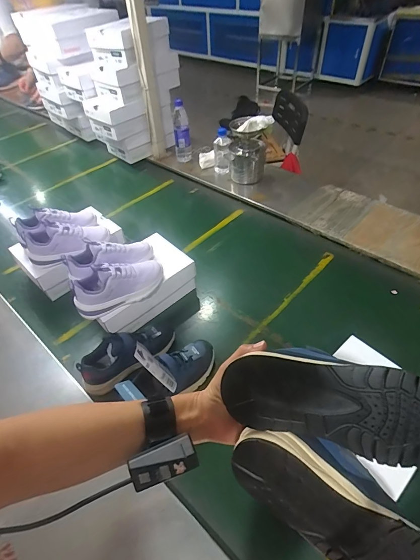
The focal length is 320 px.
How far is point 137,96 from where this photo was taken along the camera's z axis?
1197 millimetres

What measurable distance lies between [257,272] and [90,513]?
70.5 centimetres

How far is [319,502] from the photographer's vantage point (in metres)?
0.305

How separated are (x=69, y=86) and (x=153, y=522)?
1520mm

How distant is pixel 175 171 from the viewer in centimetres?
128.8

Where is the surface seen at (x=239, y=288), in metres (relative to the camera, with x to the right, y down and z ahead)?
(0.084, 0.024, 0.899)

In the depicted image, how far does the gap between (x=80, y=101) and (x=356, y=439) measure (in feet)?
4.838

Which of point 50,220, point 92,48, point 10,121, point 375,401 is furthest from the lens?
point 10,121

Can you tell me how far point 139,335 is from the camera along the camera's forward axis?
71.0 cm

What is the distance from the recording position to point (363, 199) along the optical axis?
1054 mm

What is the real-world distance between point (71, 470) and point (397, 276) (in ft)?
2.816

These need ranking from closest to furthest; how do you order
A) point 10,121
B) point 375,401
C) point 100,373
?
1. point 375,401
2. point 100,373
3. point 10,121

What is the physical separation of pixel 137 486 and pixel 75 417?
0.096 m

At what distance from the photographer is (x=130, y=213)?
130.0 centimetres

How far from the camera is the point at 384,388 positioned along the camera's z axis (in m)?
0.291

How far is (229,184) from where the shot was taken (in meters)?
1.207

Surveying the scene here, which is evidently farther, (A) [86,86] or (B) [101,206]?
(B) [101,206]

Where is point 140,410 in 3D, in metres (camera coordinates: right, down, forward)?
(-0.081, 0.153, 0.371)

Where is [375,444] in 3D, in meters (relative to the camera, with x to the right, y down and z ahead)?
(0.154, 0.153, 0.294)

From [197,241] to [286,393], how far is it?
29.72 inches

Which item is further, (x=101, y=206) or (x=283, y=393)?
(x=101, y=206)

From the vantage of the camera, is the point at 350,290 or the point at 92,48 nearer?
the point at 350,290

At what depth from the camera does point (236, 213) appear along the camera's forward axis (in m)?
1.079
